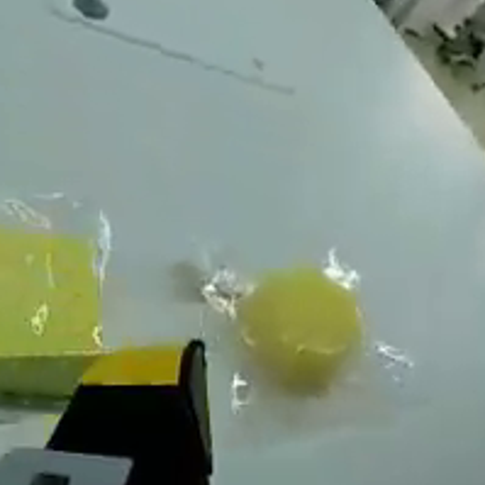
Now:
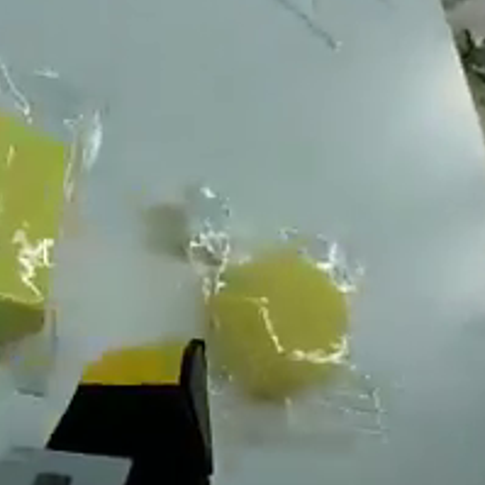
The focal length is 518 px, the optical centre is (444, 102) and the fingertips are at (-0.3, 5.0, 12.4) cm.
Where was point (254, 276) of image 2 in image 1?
[266, 297]
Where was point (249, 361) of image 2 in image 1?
[274, 364]
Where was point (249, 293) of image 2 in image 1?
[265, 311]
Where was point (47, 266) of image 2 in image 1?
[97, 323]
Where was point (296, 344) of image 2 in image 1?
[315, 343]
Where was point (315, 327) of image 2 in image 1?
[329, 325]
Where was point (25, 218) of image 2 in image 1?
[72, 299]
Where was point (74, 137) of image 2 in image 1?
[89, 234]
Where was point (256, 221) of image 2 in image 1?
[259, 258]
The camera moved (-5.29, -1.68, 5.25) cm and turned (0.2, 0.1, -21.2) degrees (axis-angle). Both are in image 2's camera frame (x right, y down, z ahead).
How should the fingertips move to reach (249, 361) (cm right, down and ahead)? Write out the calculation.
In image 1: (274, 364)
Lens distortion: too large to triangulate
Depth by eye ≈ 22.2 cm
Right of the camera ≈ -9.7 cm
Down from the camera ≈ 13.0 cm
From the fingertips = (right, down, depth) - fingertips = (-9.7, 13.0, 22.2) - (-0.3, 5.0, 12.4) = (-9.4, 8.0, 9.8) cm
Would closing now pinch that exact spot? no
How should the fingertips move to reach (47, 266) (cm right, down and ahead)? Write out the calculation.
In image 1: (97, 323)
Lens distortion: too large to triangulate
Depth by eye ≈ 13.0 cm
Right of the camera ≈ -13.4 cm
Down from the camera ≈ 5.6 cm
From the fingertips = (right, down, depth) - fingertips = (-13.4, 5.6, 13.0) - (-0.3, 5.0, 12.4) = (-13.1, 0.6, 0.6) cm
Would closing now pinch that exact spot? no
